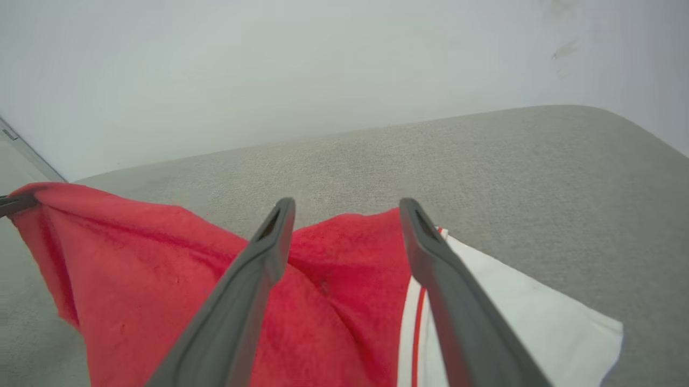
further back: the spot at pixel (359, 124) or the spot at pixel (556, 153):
spot at pixel (359, 124)
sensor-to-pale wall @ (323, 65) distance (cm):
53.9
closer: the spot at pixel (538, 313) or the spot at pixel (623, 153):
spot at pixel (538, 313)
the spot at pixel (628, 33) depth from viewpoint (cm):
45.2
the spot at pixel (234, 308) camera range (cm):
6.5
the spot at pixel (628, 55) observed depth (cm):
47.5
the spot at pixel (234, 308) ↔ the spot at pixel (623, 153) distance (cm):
40.3
